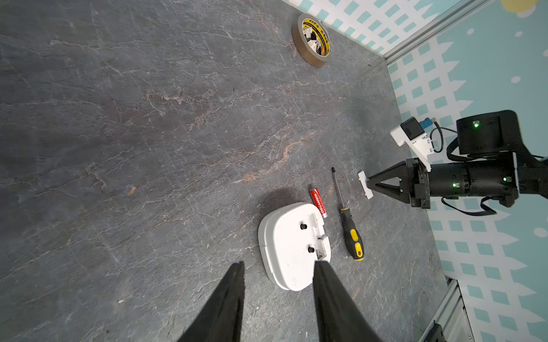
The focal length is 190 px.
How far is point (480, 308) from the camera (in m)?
0.558
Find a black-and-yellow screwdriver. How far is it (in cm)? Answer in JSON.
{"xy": [352, 239], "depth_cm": 32.9}
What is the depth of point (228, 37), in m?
0.293
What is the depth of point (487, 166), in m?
0.306
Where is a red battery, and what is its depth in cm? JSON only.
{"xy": [314, 193], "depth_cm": 31.3}
